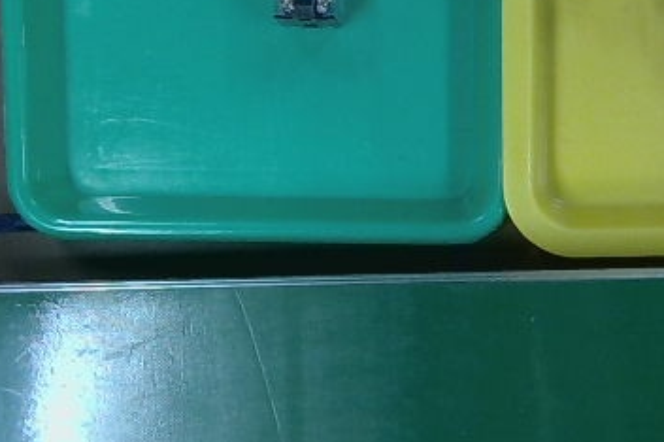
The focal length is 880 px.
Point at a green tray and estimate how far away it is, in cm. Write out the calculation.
Position in the image: (172, 116)
Endpoints: (4, 16), (498, 16)
Span in pixels = 498 − 4 = 494 px
Physical span ≈ 24.2 cm
Distance = focal length × physical span / span in pixels = 880 × 24.2 / 494 = 43.1 cm
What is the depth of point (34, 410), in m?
0.40
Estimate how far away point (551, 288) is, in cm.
39.0
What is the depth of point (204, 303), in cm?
39.4
